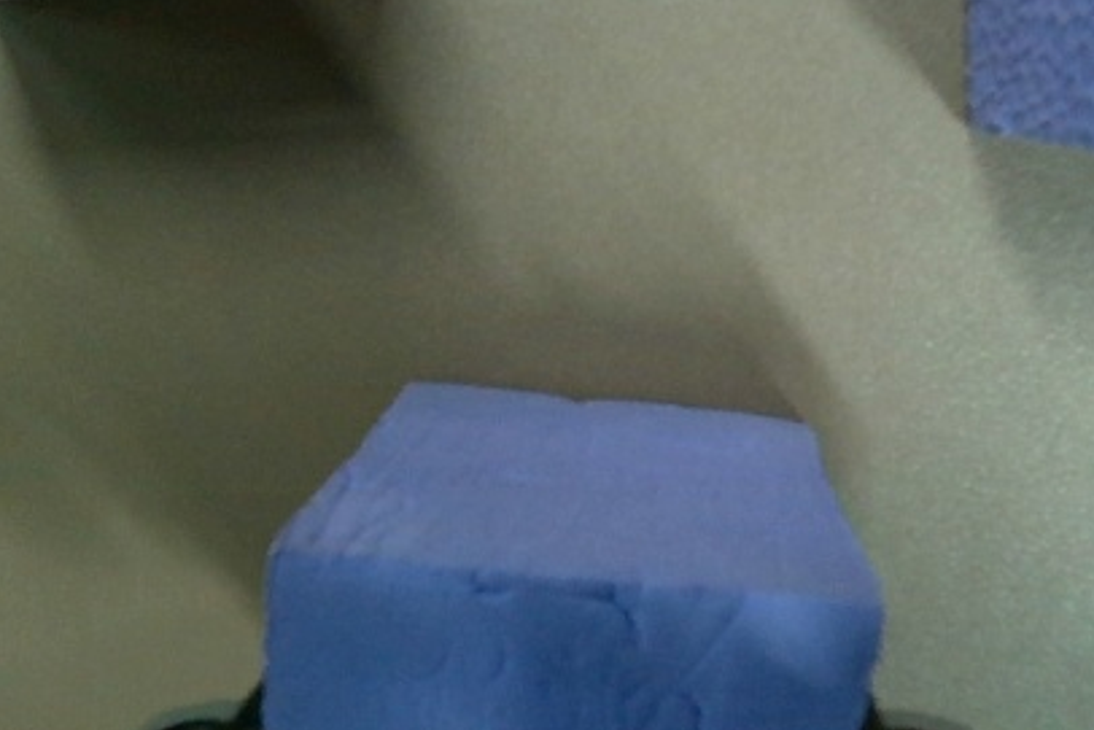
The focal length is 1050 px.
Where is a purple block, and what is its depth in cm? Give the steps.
Position in the image: (577, 631)
Endpoints: (268, 653), (877, 653)
Apparent size = 877 - 268 = 609 px
True size ≈ 6.0 cm
Distance from the camera = focal length · true size / apparent size = 1050 · 6.0 / 609 = 10.3 cm
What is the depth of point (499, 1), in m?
0.150
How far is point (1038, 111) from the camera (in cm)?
12.1
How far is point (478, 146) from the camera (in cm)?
15.4
